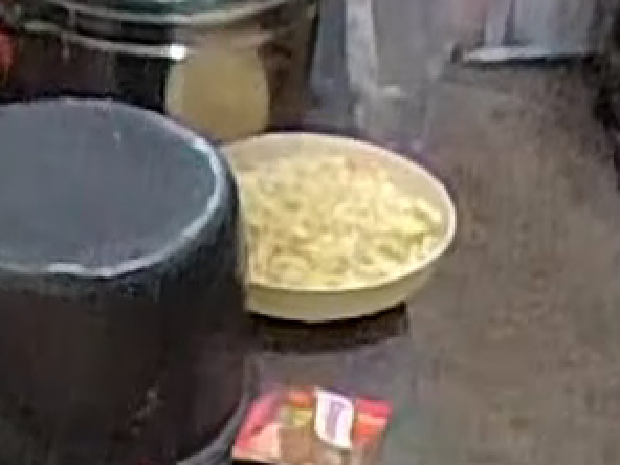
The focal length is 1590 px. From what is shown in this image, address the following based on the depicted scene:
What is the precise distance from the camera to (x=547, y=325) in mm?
2501

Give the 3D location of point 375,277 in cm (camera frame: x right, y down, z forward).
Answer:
(4.1, 2.9, 104.1)

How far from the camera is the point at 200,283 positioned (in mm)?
923

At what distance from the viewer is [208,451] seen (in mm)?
899

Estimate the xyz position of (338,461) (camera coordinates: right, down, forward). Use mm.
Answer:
(16, 133, 930)

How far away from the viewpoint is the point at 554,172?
285.5cm

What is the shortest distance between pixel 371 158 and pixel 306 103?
9.8 cm

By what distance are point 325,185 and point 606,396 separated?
140.4 centimetres

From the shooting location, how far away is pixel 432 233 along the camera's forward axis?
3.544ft

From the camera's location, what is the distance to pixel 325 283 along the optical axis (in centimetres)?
104.0

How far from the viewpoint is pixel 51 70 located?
119.4 cm

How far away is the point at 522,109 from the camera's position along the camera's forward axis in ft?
9.651

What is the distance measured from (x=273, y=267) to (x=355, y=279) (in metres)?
0.053

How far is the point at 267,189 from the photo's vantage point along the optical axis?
1072mm

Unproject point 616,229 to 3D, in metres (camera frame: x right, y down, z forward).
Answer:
(0.492, -0.003, 2.727)
